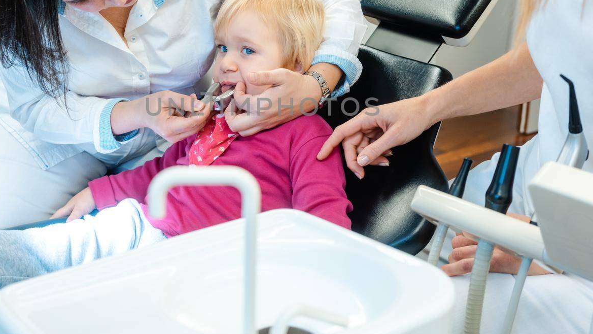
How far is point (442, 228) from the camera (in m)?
0.774
